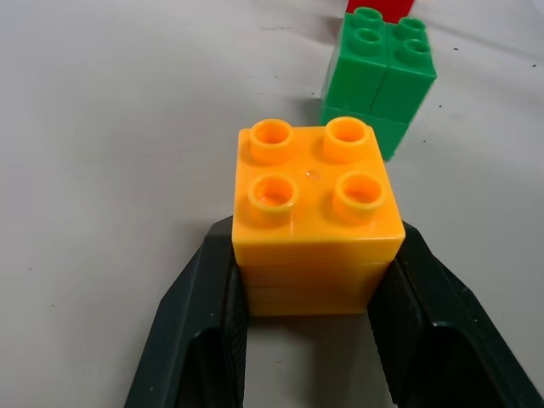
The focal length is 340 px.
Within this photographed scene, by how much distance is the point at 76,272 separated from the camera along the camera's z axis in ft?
0.311

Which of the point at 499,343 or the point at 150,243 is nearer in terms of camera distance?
the point at 499,343

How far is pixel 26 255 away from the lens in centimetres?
9.7

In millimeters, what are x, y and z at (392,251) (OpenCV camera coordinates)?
(24, 9, 68)

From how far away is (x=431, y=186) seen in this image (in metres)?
0.128

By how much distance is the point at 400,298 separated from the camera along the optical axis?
0.218 ft

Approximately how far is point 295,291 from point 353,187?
1.13 inches

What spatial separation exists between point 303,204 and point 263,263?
0.049 ft

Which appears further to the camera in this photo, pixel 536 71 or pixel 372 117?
pixel 536 71

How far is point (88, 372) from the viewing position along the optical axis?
3.13 inches

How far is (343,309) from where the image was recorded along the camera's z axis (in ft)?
0.294

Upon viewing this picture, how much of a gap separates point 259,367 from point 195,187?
63mm

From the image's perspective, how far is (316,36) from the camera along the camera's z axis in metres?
0.191

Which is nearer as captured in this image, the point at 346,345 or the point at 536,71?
the point at 346,345

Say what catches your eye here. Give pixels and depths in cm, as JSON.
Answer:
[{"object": "yellow-orange cube", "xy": [314, 217], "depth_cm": 6.8}]

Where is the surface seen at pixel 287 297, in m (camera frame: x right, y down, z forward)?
(0.004, 0.023, 0.083)

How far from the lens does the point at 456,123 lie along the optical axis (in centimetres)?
15.1

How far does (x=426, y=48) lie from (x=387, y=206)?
0.253ft
